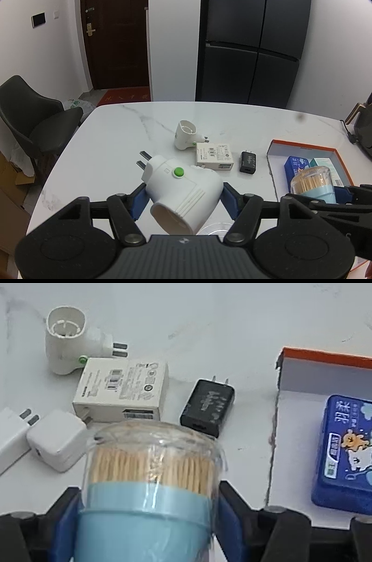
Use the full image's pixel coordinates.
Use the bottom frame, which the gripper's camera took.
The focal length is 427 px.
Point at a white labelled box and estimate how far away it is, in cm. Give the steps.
Position in the image: (122, 388)
Edges: (76, 390), (165, 390)
Size in pixels = 165 − 76 = 89 px
Actual size ≈ 7.9 cm
Distance from the camera = focal length × actual size ÷ size in pixels = 427 × 7.9 ÷ 89 = 37.9 cm
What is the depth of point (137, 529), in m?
0.109
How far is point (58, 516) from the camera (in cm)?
10.9
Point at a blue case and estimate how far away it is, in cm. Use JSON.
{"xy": [354, 452], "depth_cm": 28.3}
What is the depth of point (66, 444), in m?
0.334
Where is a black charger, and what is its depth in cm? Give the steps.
Position in the image: (208, 406)
Edges: (188, 398), (226, 414)
Size in pixels = √((226 − 188)² + (414 − 398)²) = 41 px
Actual size ≈ 3.5 cm
Distance from the camera = focal length × actual size ÷ size in pixels = 427 × 3.5 ÷ 41 = 36.5 cm
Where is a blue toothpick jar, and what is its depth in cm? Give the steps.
Position in the image: (143, 516)
Edges: (79, 510), (212, 526)
Size in pixels = √((212 − 79)² + (526 − 510)²) = 134 px
Actual size ≈ 3.8 cm
Distance from the camera = focal length × actual size ÷ size in pixels = 427 × 3.8 ÷ 134 = 12.1 cm
